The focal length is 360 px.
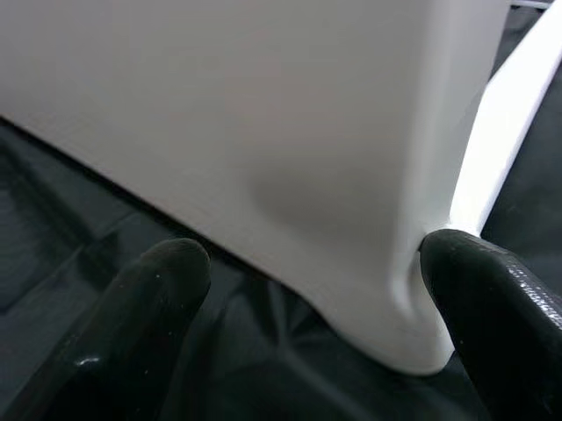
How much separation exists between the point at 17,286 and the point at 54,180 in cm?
9.5

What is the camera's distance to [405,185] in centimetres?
8.9

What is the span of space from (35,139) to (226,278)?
0.804 ft

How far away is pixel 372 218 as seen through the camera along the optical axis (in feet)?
0.32

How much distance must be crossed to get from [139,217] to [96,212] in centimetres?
3.6

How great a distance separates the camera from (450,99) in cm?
7.8

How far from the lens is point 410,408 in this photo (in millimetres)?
127

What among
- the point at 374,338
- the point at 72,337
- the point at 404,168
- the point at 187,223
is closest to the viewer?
the point at 72,337

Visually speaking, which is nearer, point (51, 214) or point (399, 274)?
point (399, 274)

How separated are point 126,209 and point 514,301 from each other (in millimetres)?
216

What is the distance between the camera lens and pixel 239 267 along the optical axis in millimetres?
172

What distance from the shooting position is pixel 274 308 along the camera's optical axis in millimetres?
161

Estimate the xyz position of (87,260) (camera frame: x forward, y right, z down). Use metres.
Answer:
(0.204, -0.112, 0.029)

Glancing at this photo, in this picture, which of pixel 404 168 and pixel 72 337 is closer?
pixel 72 337

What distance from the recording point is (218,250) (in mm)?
178

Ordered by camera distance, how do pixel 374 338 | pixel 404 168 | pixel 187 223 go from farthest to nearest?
pixel 187 223 → pixel 374 338 → pixel 404 168

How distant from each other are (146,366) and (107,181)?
0.20 m

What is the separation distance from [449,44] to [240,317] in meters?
0.13

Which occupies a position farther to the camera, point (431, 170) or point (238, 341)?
point (238, 341)

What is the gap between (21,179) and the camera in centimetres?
27.5

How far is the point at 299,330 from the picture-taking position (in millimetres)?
153

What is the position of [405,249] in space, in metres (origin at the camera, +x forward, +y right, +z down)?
(0.100, 0.034, 0.011)

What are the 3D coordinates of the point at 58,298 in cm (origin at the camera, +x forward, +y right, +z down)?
(18.9, -11.9, 4.7)
